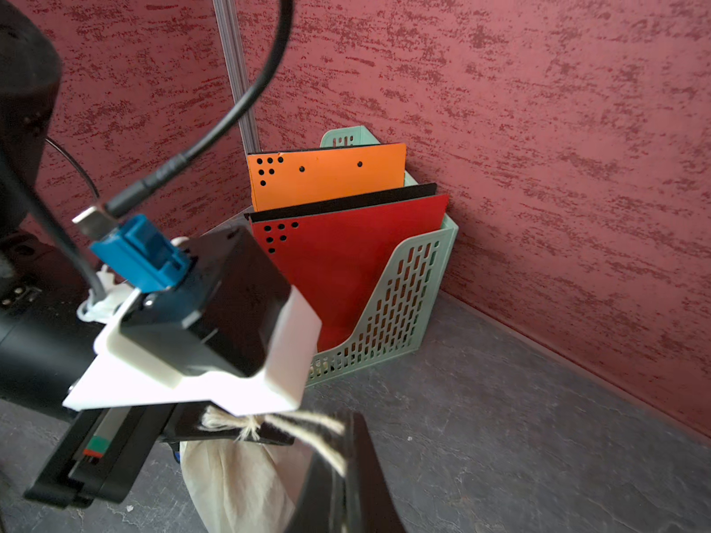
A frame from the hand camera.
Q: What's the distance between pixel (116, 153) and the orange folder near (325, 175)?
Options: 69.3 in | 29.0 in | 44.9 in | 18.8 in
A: 18.8 in
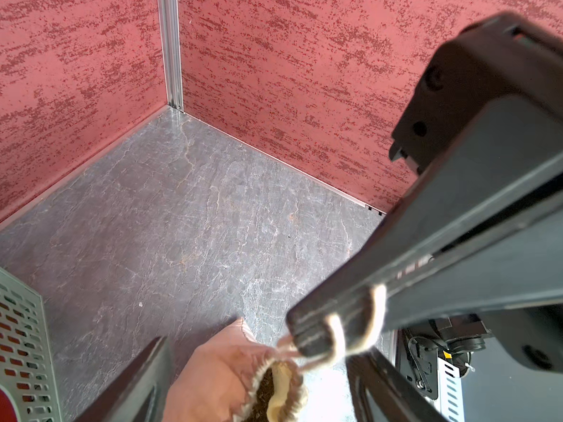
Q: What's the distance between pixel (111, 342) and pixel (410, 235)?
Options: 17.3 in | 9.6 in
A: 17.3 in
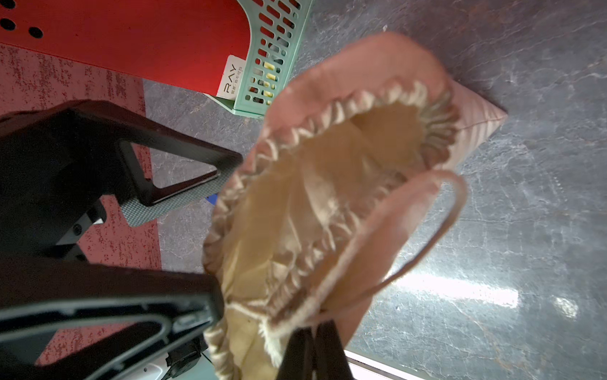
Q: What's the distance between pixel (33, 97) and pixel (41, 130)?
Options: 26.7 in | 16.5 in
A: 26.7 in
